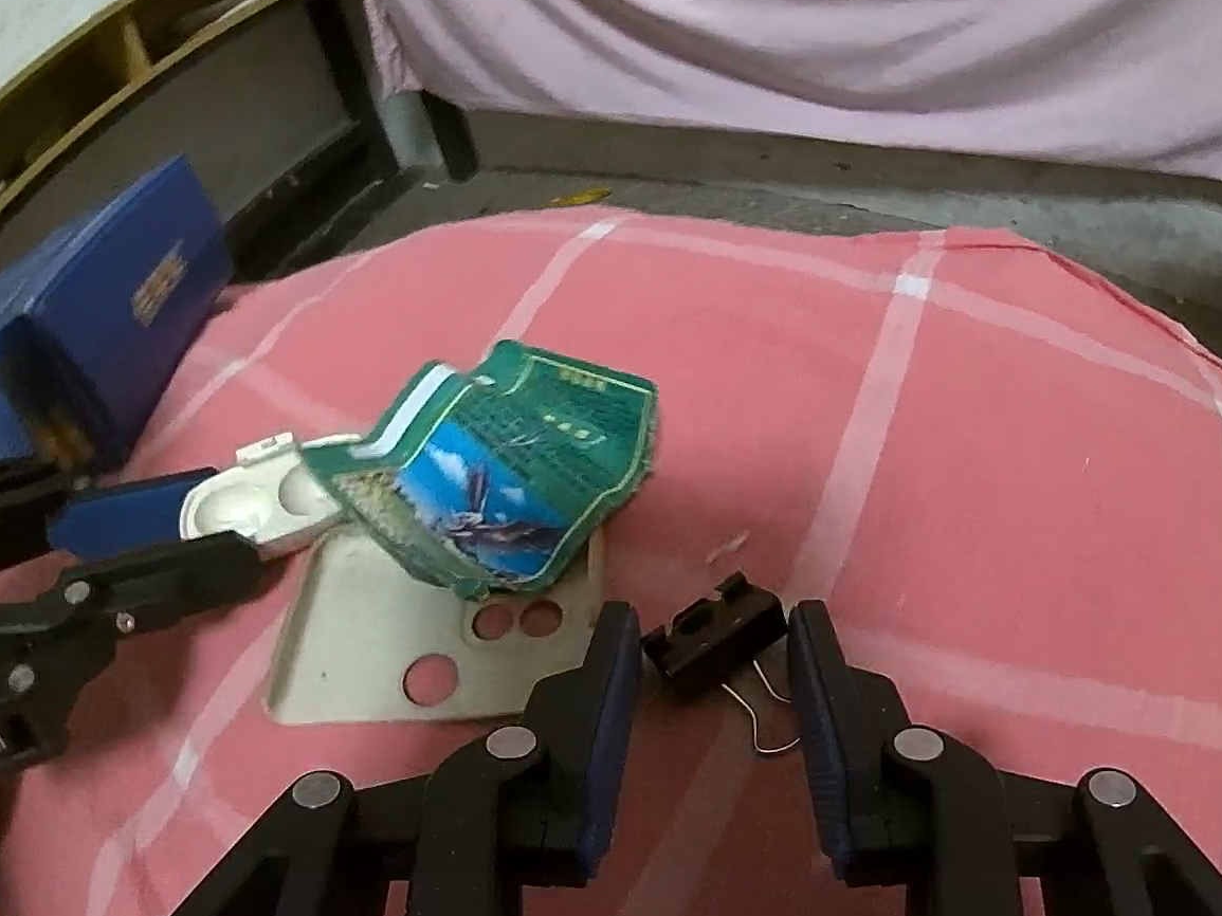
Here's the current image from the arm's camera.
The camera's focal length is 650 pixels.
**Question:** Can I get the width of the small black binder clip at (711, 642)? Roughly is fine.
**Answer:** 15 mm.

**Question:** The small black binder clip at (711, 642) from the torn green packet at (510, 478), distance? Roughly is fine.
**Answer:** 59 mm.

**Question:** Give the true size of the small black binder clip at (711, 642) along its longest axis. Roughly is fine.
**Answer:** 26 mm.

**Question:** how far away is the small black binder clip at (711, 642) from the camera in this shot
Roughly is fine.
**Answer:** 113 mm.

